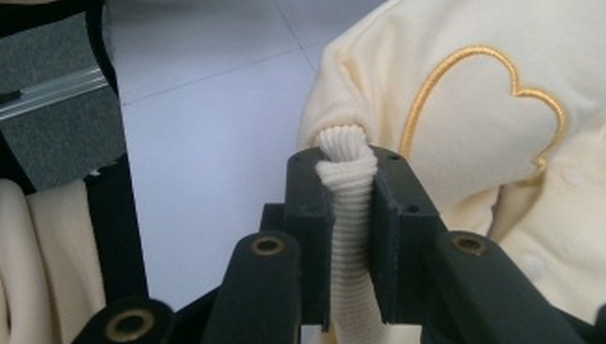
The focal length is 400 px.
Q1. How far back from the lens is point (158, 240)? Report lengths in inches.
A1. About 7.3 inches

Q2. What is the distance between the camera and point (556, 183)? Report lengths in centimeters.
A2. About 17.8 centimeters

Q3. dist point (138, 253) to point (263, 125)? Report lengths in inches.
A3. About 4.5 inches

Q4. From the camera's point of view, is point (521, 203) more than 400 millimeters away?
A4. No

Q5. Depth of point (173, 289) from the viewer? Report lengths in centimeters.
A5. About 17.3 centimeters

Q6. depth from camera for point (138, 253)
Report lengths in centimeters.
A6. About 24.9 centimeters

